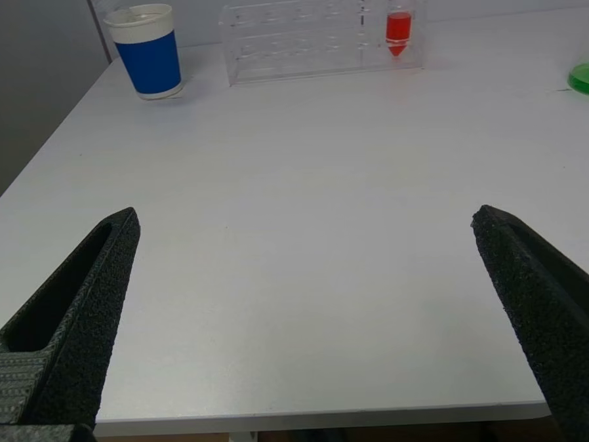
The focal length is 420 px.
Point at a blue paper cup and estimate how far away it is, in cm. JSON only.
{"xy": [140, 23], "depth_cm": 45.6}
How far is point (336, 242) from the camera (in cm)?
29.7
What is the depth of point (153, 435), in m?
0.236
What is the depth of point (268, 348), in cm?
24.1
